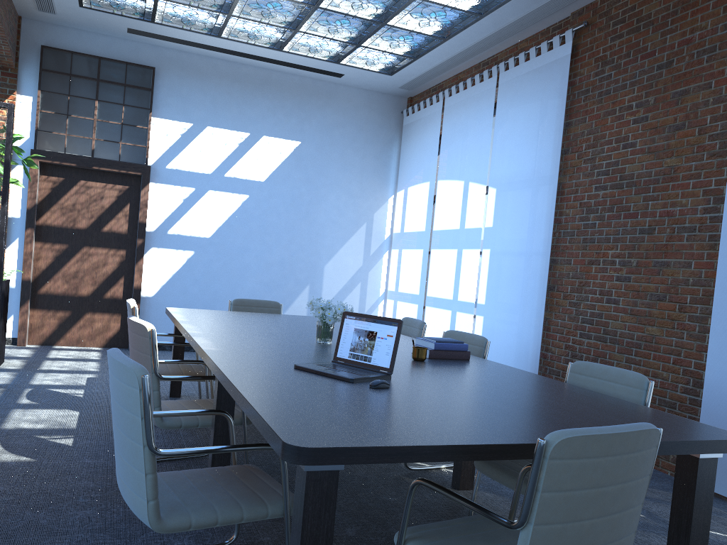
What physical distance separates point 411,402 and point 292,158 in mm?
7062

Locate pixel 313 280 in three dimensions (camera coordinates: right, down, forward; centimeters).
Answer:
(-73, -25, 922)

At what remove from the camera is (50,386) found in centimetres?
575

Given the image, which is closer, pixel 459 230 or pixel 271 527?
pixel 271 527

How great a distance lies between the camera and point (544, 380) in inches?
132

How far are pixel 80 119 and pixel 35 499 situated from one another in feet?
19.8

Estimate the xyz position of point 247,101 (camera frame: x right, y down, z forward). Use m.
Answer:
(-1.60, -2.71, 8.69)

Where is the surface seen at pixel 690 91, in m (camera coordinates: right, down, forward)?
(2.48, -1.56, 4.77)

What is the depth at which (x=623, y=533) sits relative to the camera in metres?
1.92

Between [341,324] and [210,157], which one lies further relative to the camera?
[210,157]

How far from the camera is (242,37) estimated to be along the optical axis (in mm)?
7654

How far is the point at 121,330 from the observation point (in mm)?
8352

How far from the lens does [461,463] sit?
3.92 metres

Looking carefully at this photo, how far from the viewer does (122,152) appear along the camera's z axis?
811 cm

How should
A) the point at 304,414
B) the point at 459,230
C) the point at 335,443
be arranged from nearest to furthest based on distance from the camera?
the point at 335,443, the point at 304,414, the point at 459,230

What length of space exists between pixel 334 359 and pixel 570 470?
1.66m

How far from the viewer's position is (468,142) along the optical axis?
7.64m

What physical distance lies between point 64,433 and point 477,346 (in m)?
2.94

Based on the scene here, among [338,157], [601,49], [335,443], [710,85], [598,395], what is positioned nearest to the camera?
[335,443]

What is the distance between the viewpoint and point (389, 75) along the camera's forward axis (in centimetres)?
857

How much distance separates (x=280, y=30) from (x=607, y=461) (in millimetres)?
6811

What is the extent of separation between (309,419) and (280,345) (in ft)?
6.07
